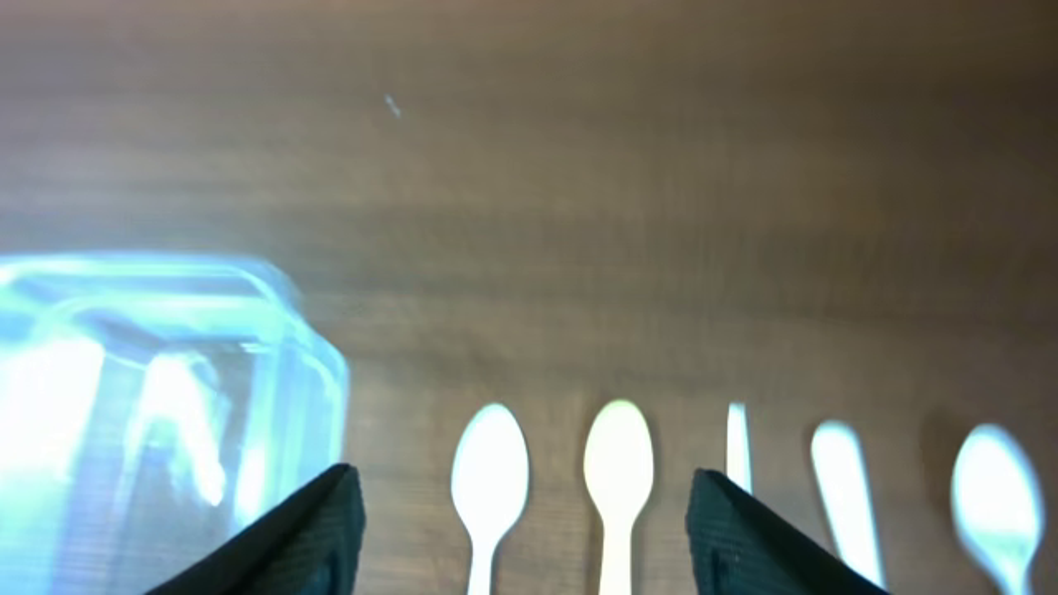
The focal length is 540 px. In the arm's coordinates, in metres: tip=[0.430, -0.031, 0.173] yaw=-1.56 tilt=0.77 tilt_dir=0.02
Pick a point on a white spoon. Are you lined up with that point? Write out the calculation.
White spoon: pixel (490, 468)
Spot straight below the gripper: (525, 487)
Offset right in the image ≈ -0.018 m
Offset up in the image ≈ 0.009 m
Image right, in the arm's axes = (cos(yaw), sin(yaw)) = (cos(-1.56), sin(-1.56)) = (0.011, -1.000)
Image up, in the arm's axes = (-sin(yaw), cos(yaw)) = (1.000, 0.011)
Move = offset right × image right + offset up × image up = -0.018 × (0.011, -1.000) + 0.009 × (1.000, 0.011) = (0.009, 0.018) m
Goal = tip + move = (0.430, -0.031) + (0.009, 0.018) = (0.439, -0.013) m
Length of the move = √(0.009² + 0.018²) = 0.02012 m
Lined up (within 0.02 m)? 0.02012 ≥ 0.02, so no
